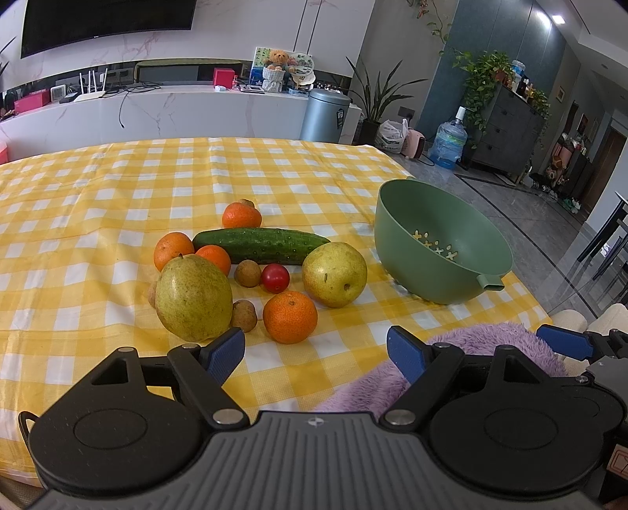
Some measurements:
Of the tomato located at column 275, row 277 and the counter located at column 98, row 196, is the latter farther from the camera? (yes/no)
yes

The big pear located at column 192, row 298 vs the cucumber located at column 261, row 245: is the first one nearer the camera? (yes/no)
yes

100 in — is the spot at column 254, row 38 closer than that to the camera? (yes/no)
yes

How far from the camera would you say the spot at column 351, row 299 is (inches)?
Close to 10.4 in.

Can you measure the tomato located at column 275, row 277 to the spot at column 485, row 281 (inches)?
approx 7.7 in

